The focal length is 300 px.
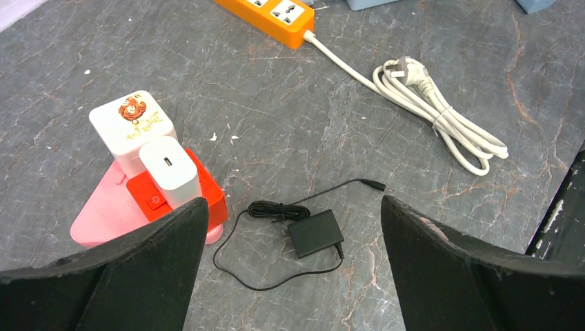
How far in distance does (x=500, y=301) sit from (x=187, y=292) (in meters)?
0.108

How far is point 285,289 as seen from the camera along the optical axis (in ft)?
0.984

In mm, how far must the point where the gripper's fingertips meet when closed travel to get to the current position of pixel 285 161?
200

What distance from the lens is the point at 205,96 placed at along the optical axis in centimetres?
37.8

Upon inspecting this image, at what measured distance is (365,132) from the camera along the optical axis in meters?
0.360

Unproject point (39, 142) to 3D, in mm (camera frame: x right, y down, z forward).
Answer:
(-311, -29, 357)

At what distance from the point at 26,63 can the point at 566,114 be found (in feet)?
2.305

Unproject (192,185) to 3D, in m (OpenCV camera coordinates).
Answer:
(-0.075, 0.014, 0.213)

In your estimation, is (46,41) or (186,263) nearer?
(186,263)

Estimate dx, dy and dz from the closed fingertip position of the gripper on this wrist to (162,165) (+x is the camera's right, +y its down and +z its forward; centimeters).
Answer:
(-9.1, -1.9, 5.7)

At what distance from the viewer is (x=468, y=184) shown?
33.7cm

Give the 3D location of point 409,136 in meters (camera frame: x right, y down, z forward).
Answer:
(0.135, -0.036, 0.358)

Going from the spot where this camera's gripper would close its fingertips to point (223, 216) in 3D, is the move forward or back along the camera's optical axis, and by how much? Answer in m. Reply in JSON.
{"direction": "forward", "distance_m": 0.134}

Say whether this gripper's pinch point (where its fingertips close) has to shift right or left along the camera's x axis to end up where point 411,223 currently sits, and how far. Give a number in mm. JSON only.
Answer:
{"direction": "right", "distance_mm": 44}

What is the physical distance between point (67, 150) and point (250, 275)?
26.5cm

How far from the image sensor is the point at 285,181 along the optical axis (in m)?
0.339

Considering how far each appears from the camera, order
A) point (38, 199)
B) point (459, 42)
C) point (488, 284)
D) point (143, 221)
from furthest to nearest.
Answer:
point (459, 42) > point (38, 199) > point (143, 221) > point (488, 284)

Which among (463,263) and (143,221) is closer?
(463,263)

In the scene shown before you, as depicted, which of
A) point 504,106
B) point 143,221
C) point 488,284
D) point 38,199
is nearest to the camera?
point 488,284

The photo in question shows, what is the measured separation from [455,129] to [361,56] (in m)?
0.155

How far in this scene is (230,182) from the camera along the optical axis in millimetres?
339

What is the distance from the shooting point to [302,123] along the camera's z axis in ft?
1.196

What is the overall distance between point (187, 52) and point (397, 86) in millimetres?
278

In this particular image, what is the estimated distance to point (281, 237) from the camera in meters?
0.318

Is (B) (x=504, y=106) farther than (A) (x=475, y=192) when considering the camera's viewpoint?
Yes

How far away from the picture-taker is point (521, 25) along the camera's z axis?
41.7 cm

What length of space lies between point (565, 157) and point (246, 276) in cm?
39.0
